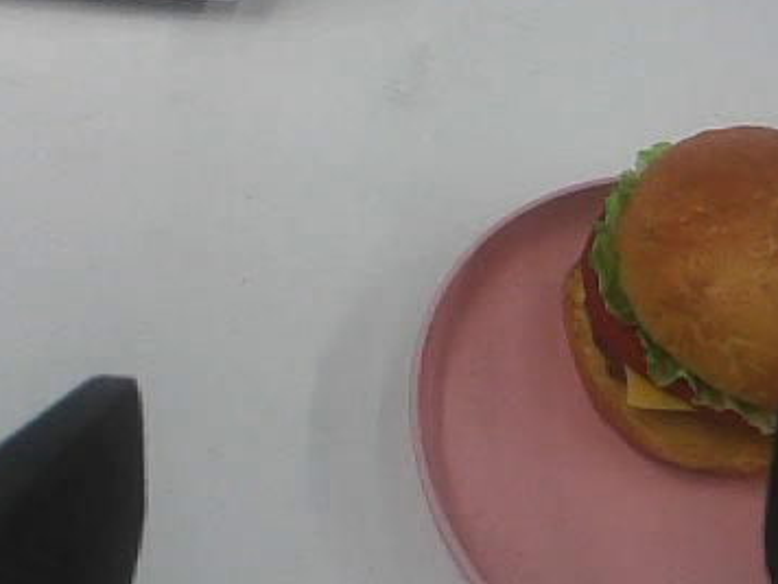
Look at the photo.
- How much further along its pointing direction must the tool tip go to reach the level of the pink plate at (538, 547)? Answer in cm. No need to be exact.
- Around 19 cm.
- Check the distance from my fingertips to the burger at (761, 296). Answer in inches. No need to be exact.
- Around 8 in.
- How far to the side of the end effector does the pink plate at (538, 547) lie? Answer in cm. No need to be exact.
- Right 3 cm.
